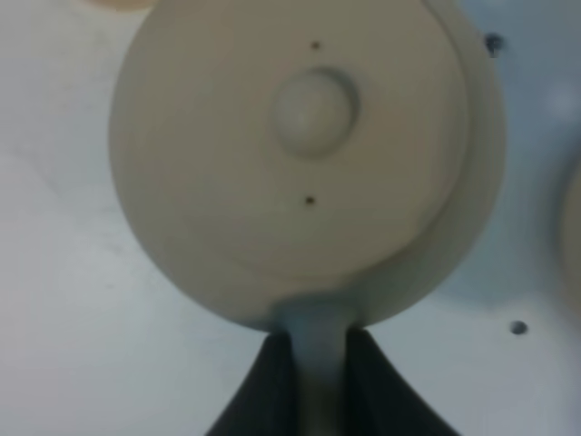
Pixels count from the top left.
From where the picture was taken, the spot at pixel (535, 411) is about 24.6 cm away.
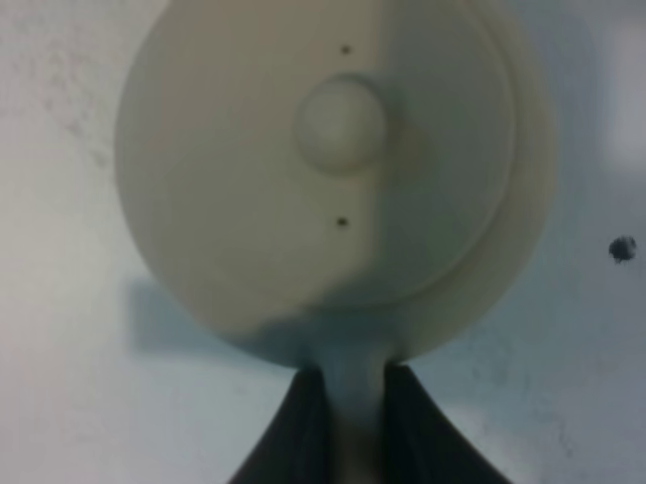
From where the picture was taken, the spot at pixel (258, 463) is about 8.5 cm away.
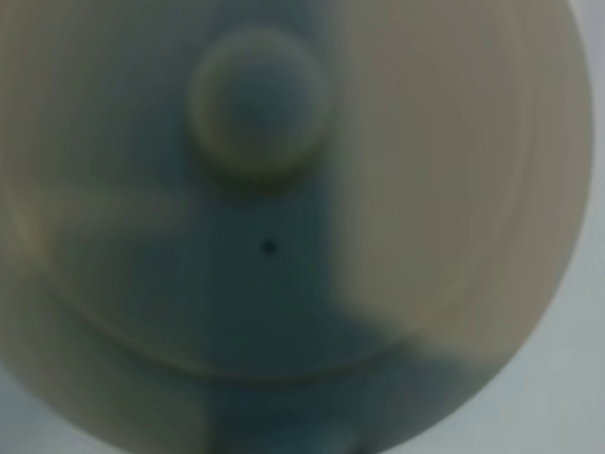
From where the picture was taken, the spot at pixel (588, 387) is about 39.3 cm away.
